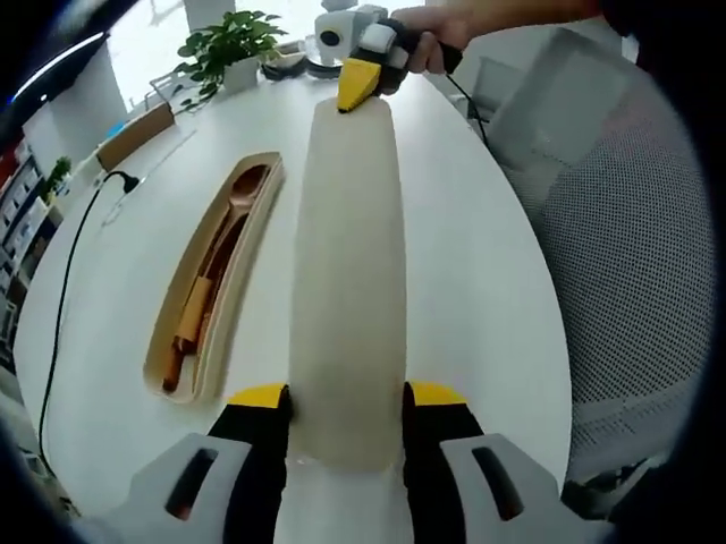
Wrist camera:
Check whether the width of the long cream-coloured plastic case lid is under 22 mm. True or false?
false

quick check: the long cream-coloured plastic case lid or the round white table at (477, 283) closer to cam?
long cream-coloured plastic case lid

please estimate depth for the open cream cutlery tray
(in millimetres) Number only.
150

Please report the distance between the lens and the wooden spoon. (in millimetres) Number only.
189

